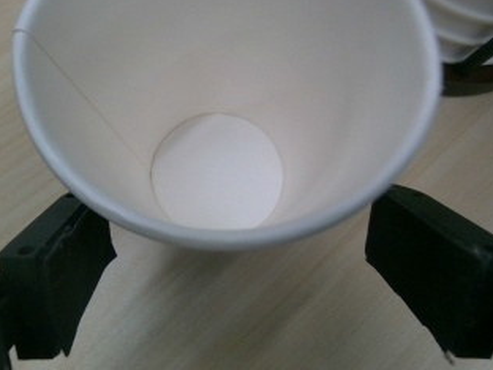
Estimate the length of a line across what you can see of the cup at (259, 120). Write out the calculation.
Physical size ~ 7.9 cm
Endpoints: (24, 120), (430, 120)
Apparent size = 430 - 24 = 406 px
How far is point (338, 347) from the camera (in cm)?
13.8
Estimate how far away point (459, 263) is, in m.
0.062
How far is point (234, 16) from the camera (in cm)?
11.5
